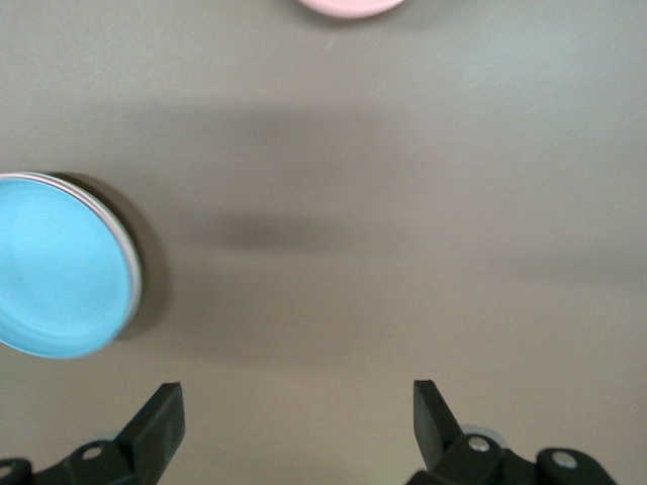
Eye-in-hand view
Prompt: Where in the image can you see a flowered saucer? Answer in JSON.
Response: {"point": null}

